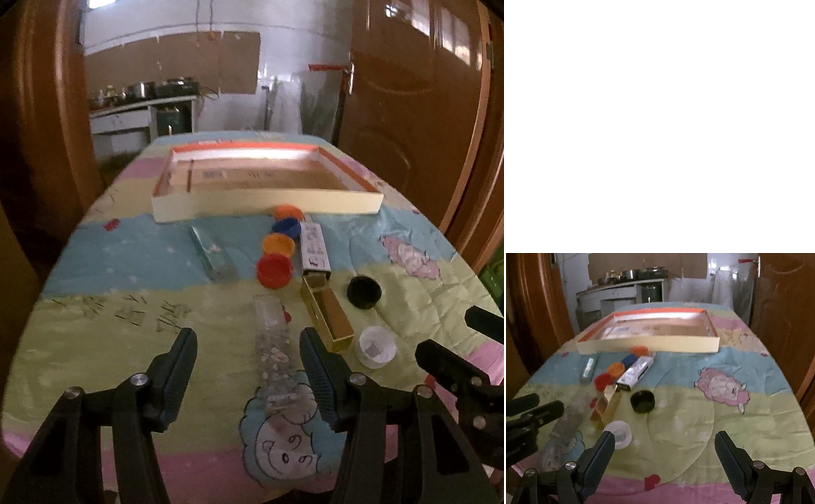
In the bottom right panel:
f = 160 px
the spot at [748, 412] distance from lens (metres): 0.170
estimated depth of the white lid near [618, 434] (metres): 0.154
viewer distance to the pastel cartoon cloth near [719, 420] (metres): 0.165
depth reading for the black lid near [642, 401] (metres): 0.189
distance from the gold box near [608, 405] to the spot at [649, 432] (metres): 0.058
distance camera to the gold box near [608, 405] (metres): 0.177
the silver box near [636, 370] z distance from camera (metres): 0.236
foreground pick, the spot at [563, 279] vs the spot at [715, 377]: spot at [715, 377]
